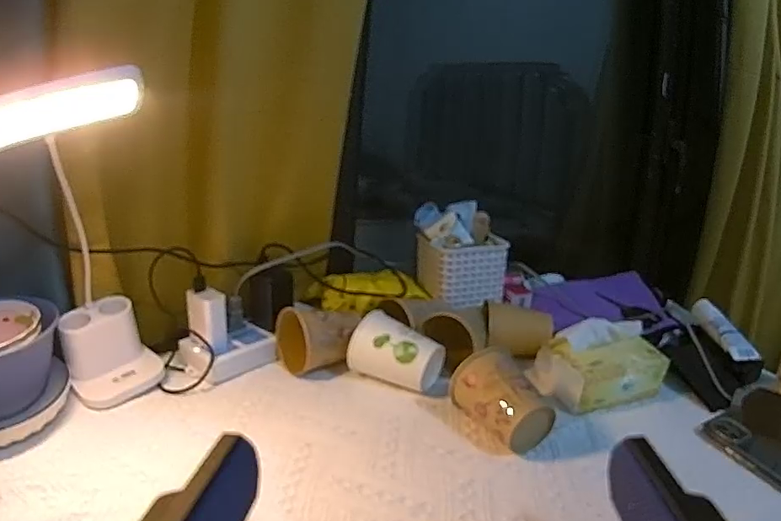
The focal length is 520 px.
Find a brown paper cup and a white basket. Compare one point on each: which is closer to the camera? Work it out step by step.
Brown paper cup: pixel (313, 339), depth ~ 51.7 cm
White basket: pixel (463, 275), depth ~ 64.5 cm
Depths: 51.7 < 64.5
Closer to the camera: brown paper cup
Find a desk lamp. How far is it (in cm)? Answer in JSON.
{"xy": [112, 366], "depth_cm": 46.2}
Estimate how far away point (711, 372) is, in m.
0.525
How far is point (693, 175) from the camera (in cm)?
104.9
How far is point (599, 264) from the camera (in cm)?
124.0
